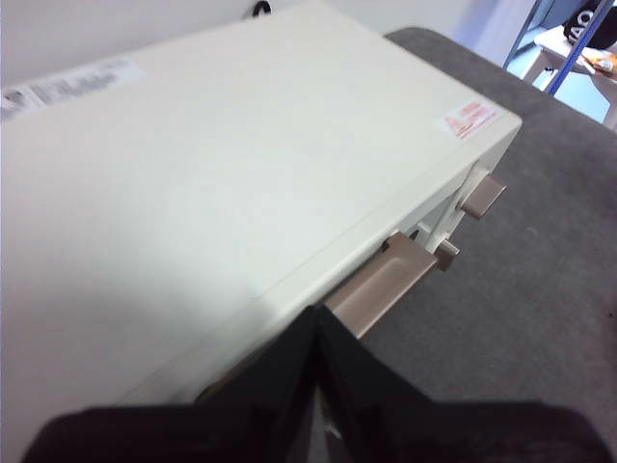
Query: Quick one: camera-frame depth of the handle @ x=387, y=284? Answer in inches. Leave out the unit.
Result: 8.5
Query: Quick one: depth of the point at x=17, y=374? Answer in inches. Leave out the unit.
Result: 5.9
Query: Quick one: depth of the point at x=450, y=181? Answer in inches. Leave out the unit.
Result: 10.3
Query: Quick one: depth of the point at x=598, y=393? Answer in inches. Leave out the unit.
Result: 16.1
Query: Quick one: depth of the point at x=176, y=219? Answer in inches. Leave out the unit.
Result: 8.1
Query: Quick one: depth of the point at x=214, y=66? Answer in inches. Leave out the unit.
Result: 11.5
